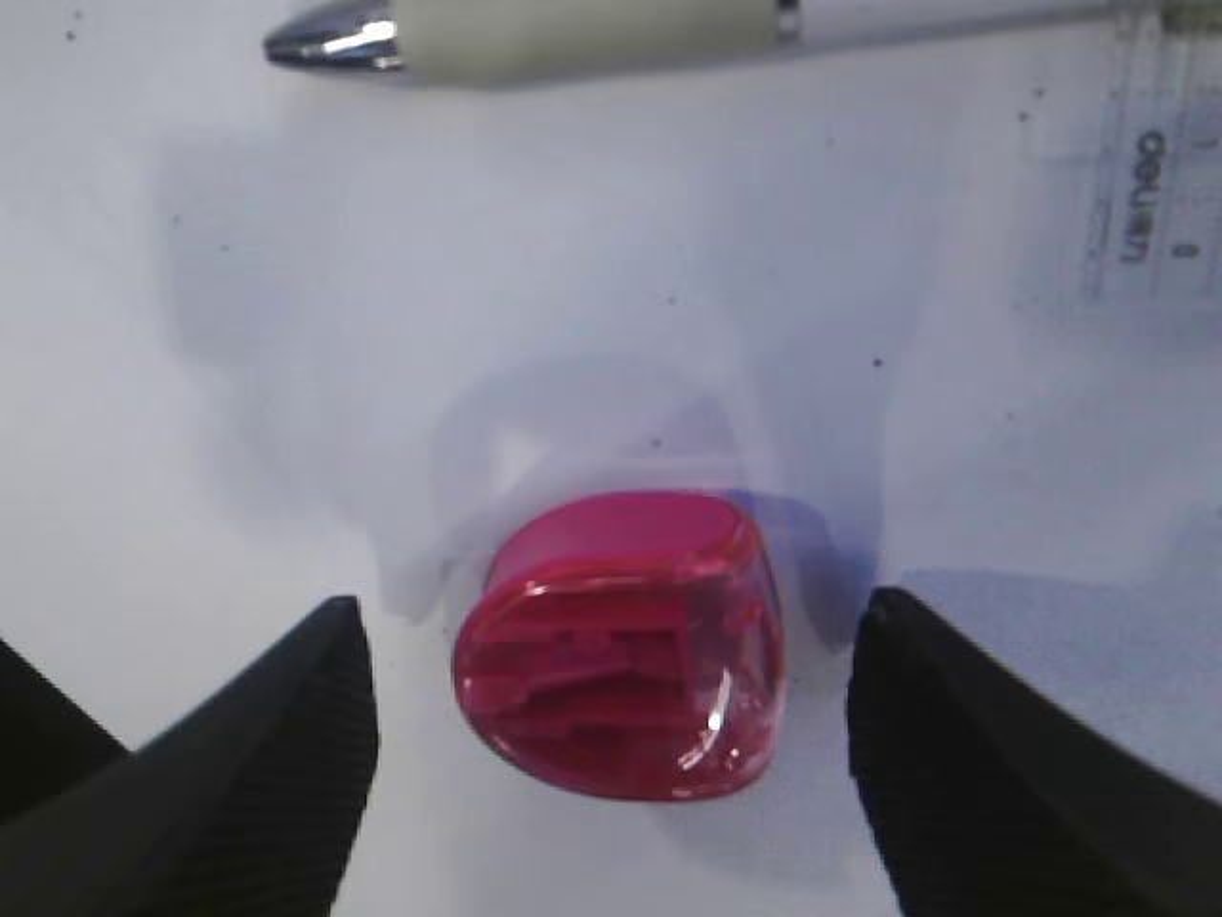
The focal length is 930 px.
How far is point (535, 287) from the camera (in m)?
0.114
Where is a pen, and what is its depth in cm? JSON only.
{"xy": [575, 31], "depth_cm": 9.5}
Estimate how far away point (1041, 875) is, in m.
0.073
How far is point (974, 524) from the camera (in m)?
0.118
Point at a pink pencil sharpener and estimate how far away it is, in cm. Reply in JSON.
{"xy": [621, 644], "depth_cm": 11.3}
